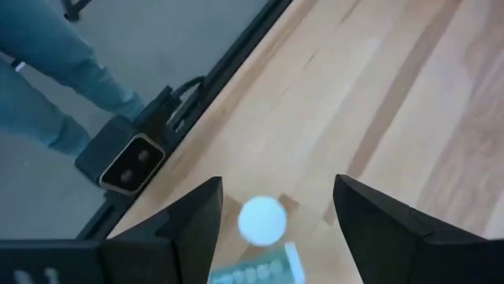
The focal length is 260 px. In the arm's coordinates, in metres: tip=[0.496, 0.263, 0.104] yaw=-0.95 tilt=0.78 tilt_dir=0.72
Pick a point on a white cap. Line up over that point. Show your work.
White cap: at (262, 221)
Spot straight below the gripper: (279, 202)
Error right in the image ≈ -0.009 m
Error up in the image ≈ -0.009 m
Image right, in the arm's axes = (cos(yaw), sin(yaw)) = (cos(-0.95), sin(-0.95)) = (0.582, -0.813)
Image up, in the arm's axes = (-sin(yaw), cos(yaw)) = (0.813, 0.582)
Move = error right * image right + error up * image up = -0.009 * (0.582, -0.813) + (-0.009) * (0.813, 0.582) = (-0.013, 0.002) m
Goal = tip + move = (0.496, 0.263) + (-0.013, 0.002) = (0.483, 0.265) m
Distance to move = sqrt((-0.013)^2 + 0.002^2) = 0.013 m
Lined up already (within 0.02 m)? 0.013 < 0.02, so yes
